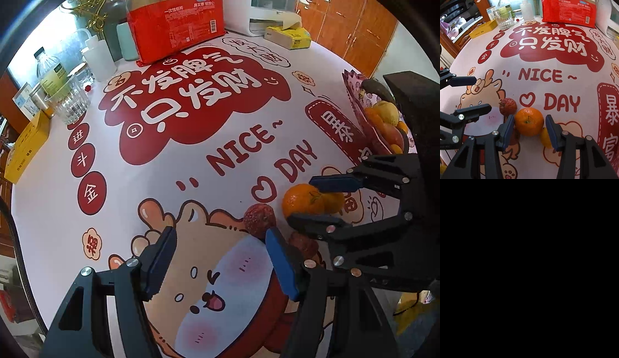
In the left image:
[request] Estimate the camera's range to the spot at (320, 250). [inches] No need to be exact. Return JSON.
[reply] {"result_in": 6}
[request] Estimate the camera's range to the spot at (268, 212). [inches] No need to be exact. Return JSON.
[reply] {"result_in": 6}
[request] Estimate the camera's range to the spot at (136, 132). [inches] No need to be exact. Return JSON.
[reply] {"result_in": 8}
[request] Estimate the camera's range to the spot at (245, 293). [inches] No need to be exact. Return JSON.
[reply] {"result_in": 6}
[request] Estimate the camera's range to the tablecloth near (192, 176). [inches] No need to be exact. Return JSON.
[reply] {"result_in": 7}
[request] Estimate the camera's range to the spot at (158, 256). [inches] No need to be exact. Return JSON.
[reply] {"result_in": 3}
